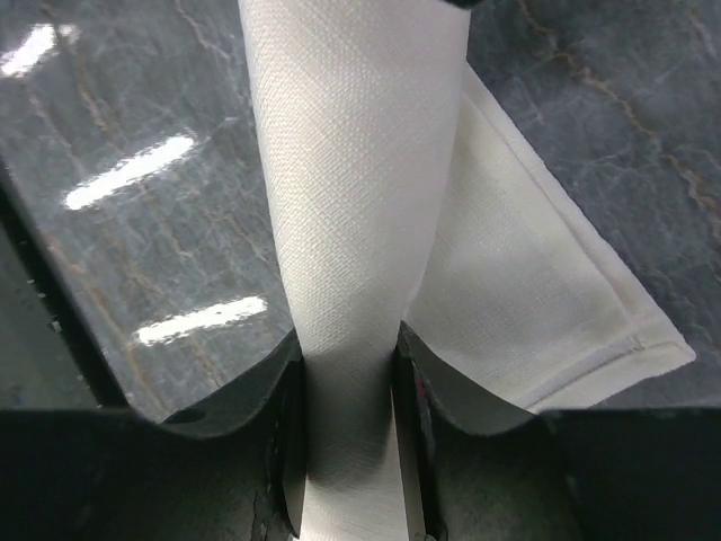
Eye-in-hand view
What is the true 3D distance from the point at x=287, y=390 to the point at x=508, y=372?
A: 1.5 inches
B: 0.7 inches
C: 3.2 inches
C
Is the point at x=526, y=195 nearer to the camera than the point at x=287, y=390, or the other way round?
A: the point at x=526, y=195
B: the point at x=287, y=390
B
Is the point at x=500, y=290 less than 10 inches out from the lens?
A: Yes
B: No
A
